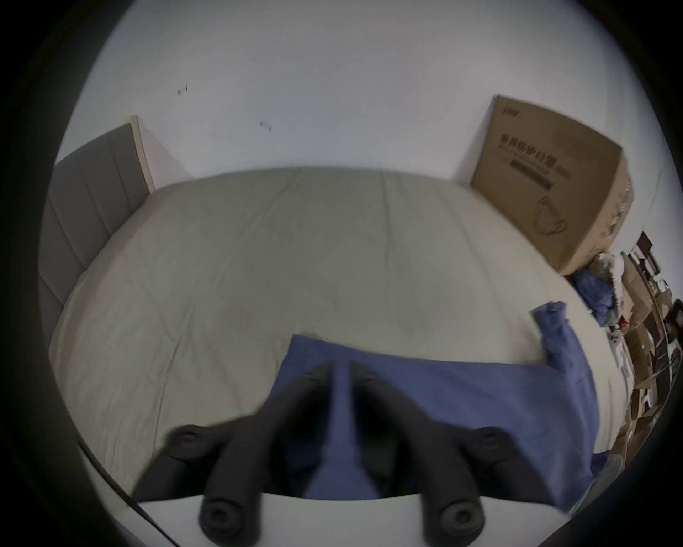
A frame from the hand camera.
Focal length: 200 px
what depth is the shirt located at (462, 399) at
[centimetres]

approx. 18.0 cm

please estimate depth for pixel (243, 247)
[centimetres]

approx. 33.0 cm

Report the depth value at pixel (468, 285). [centimetres]

approx. 31.2 cm

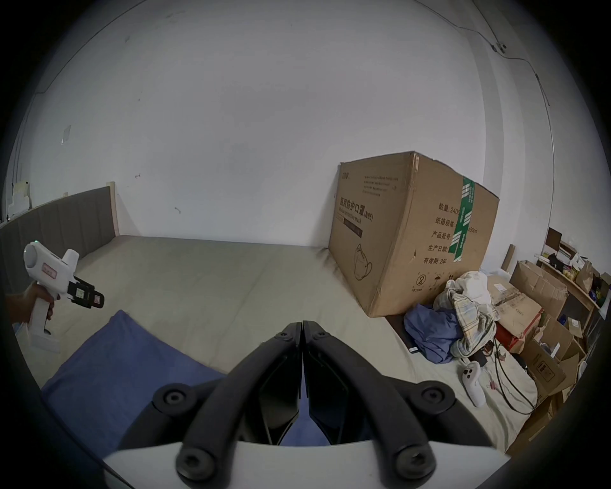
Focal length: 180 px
what depth is pixel (288, 109) at
[centimetres]

approx. 78.7 cm

please estimate depth for pixel (238, 105)
[centimetres]

approx. 74.1 cm

Report the depth value at pixel (295, 118). [centimetres]

approx. 81.1 cm

